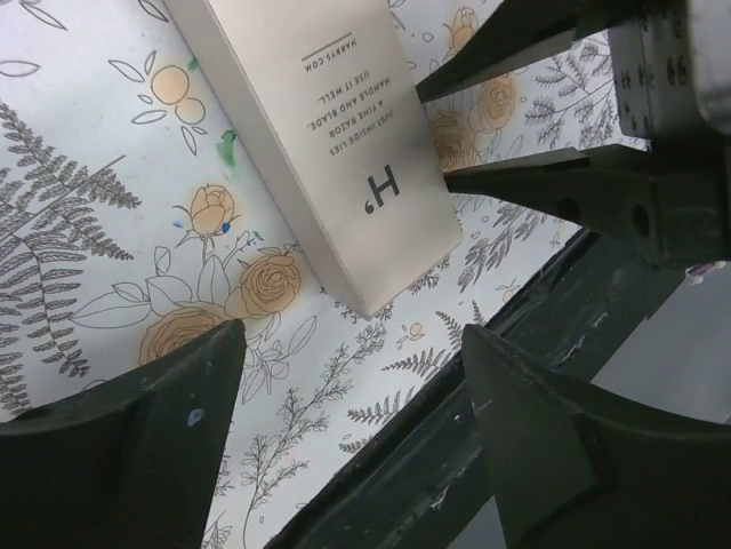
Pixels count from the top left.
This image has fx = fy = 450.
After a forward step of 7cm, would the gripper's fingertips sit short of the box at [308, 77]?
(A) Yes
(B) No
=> B
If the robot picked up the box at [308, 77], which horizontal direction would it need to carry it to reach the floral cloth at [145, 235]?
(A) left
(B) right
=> A
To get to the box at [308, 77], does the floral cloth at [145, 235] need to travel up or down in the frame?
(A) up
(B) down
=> A
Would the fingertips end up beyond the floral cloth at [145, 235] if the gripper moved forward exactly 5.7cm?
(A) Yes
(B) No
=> A
